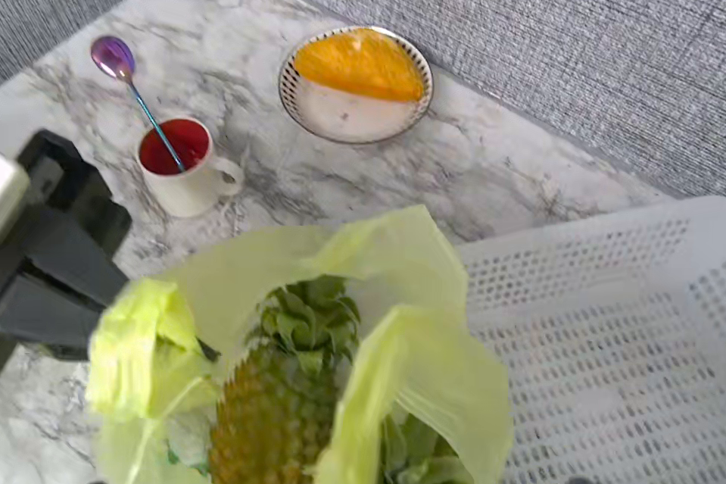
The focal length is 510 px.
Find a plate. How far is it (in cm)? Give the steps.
Pixel: (338, 116)
Edge pixels: (278, 84), (432, 84)
Size in the image = 432 - 278 = 154 px
True size: about 20.9 cm
Depth = focal length * true size / size in the image = 510 * 20.9 / 154 = 69.2 cm
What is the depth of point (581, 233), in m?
0.481
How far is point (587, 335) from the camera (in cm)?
53.9
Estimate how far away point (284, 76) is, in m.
0.703
